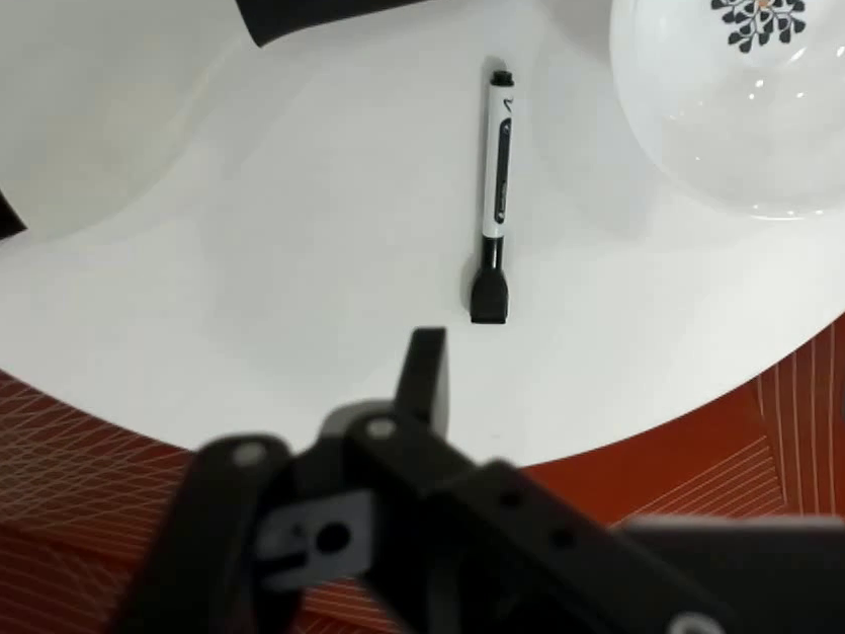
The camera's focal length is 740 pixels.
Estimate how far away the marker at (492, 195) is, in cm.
35.7
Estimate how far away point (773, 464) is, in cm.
78.7
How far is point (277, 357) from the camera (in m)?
0.380
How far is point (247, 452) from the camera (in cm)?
10.5
